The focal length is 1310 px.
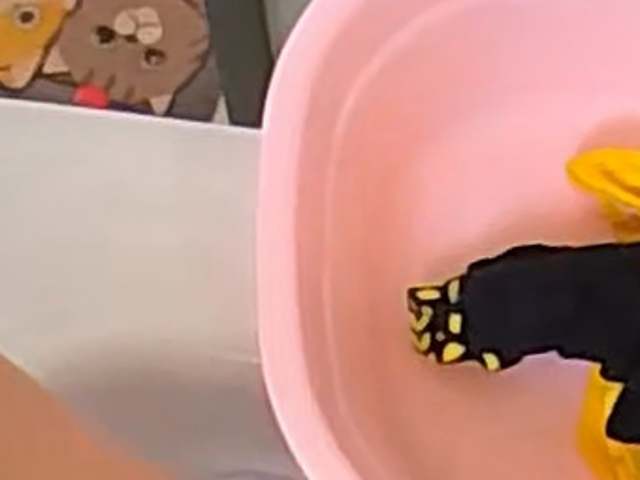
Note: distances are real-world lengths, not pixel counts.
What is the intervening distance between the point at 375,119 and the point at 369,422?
0.121 m

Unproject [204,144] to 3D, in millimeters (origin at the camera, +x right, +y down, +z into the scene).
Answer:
(-49, -41, 574)

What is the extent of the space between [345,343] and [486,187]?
0.319 ft

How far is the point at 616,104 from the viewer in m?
0.559

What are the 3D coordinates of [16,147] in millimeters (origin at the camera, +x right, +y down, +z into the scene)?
(-130, -40, 583)

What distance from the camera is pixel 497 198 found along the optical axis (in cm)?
56.7

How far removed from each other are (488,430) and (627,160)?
124 mm

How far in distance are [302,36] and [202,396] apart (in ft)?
0.536

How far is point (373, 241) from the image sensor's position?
1.789ft

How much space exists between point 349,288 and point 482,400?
70mm

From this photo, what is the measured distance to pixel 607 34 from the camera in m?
0.540

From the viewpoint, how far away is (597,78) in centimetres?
55.2

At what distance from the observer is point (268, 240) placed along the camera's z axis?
1.433ft

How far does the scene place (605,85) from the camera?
555 millimetres

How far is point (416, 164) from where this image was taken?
1.799ft

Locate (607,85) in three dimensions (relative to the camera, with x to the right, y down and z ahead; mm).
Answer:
(124, -66, 554)

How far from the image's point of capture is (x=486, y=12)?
0.526 m
